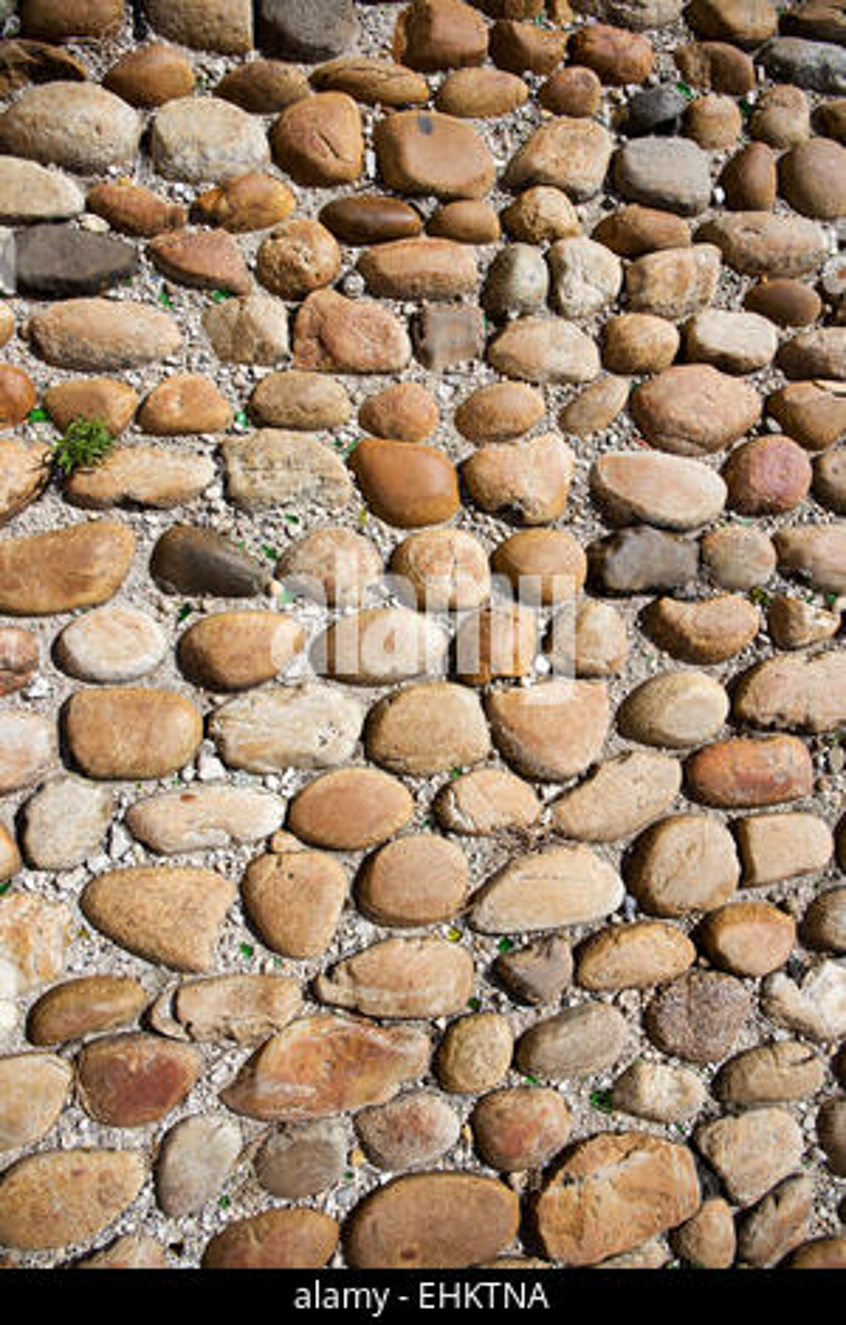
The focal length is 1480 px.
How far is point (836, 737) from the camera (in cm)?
140.4
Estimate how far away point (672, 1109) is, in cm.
130.9
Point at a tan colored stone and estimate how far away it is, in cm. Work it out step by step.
Position in the image: (325, 1069)
Endpoints: (221, 1098), (427, 1044)
Apparent size = √((427 − 221)² + (1098 − 1044)²) = 213 px
Actual size ≈ 18.0 cm
Depth = focal length × actual size / apparent size = 1480 × 18.0 / 213 = 125.1 cm
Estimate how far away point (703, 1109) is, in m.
1.325
